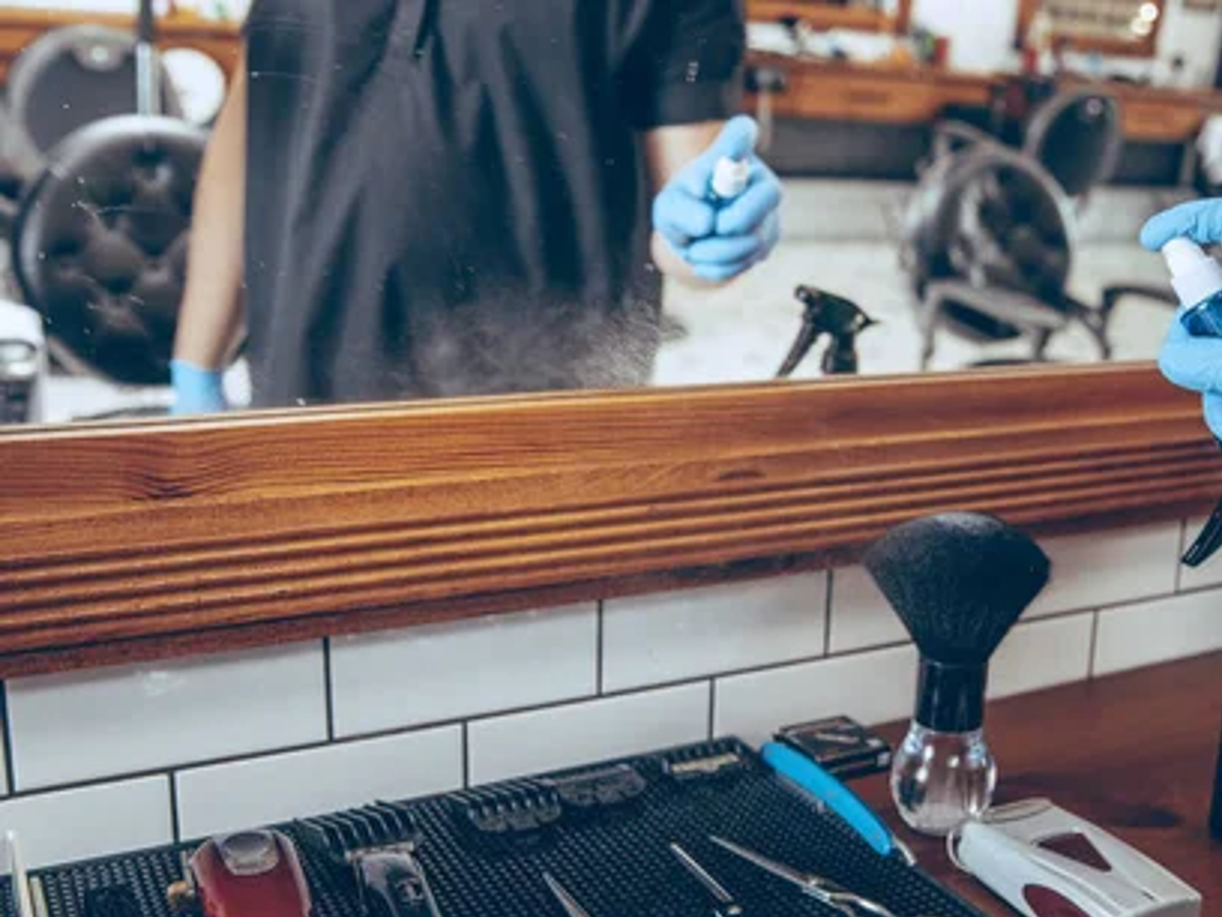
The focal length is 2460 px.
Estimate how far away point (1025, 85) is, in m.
1.616
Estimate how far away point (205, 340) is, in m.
1.176
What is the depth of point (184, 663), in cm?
120.5
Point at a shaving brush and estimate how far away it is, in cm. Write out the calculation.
Position in the image: (953, 651)
Endpoints: (938, 834), (962, 513)
Span in the image = √((962 − 938)² + (834 − 513)²) = 322 px
True span ≈ 16.3 cm
Depth = focal length × true span / span in the image = 2460 × 16.3 / 322 = 124.5 cm
